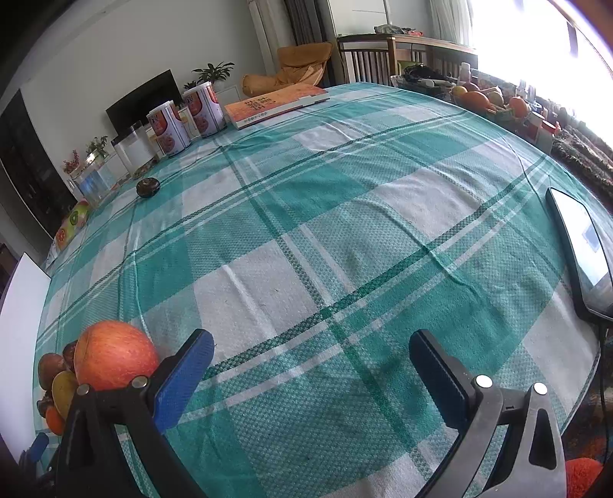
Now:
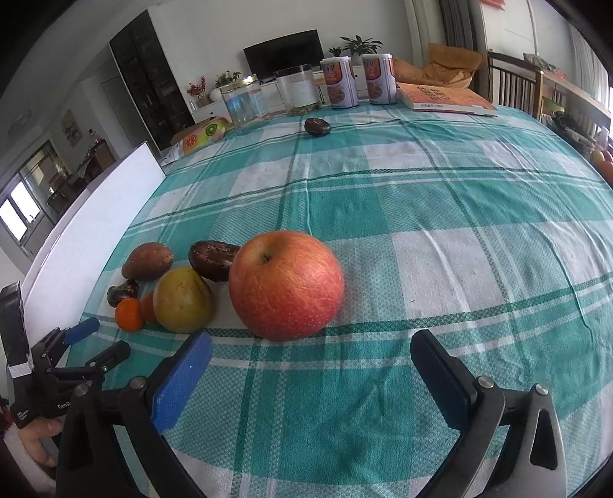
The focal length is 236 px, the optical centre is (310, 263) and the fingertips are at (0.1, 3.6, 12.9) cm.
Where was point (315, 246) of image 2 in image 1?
[105, 333]
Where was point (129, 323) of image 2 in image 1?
[57, 428]
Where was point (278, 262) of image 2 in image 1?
[86, 357]
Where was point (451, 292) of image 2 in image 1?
[252, 322]
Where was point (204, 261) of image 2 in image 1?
[72, 362]
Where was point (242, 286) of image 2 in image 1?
[79, 381]
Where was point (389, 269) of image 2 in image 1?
[192, 321]
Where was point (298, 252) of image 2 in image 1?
[93, 344]
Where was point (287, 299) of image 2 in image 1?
[99, 384]
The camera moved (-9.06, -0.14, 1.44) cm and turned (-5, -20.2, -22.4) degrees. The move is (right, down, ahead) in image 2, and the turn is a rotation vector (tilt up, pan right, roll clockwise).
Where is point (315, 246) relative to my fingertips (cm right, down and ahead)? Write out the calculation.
In image 1: (105, 333)
Lens distortion: too large to triangulate
Estimated depth ≈ 12.5 cm
Right of the camera = (x − centre x) × depth ÷ focal length = (315 − 310) × 12.5 ÷ 236 = 0.3 cm
Down from the camera = (y − centre y) × depth ÷ focal length = (246 − 263) × 12.5 ÷ 236 = -0.9 cm
From the fingertips = (right, down, depth) − fingertips = (0.3, -0.9, 12.5) − (0.1, 3.6, 12.9) = (0.2, -4.5, -0.4) cm
Between the fingers? no
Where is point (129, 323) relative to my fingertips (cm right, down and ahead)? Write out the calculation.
In image 1: (57, 428)
Lens distortion: too large to triangulate
Estimated depth ≈ 16.7 cm
Right of the camera ≈ -16.9 cm
Down from the camera ≈ 5.6 cm
From the fingertips = (right, down, depth) − fingertips = (-16.9, 5.6, 16.7) − (0.1, 3.6, 12.9) = (-17.0, 2.0, 3.8) cm
Between the fingers? no
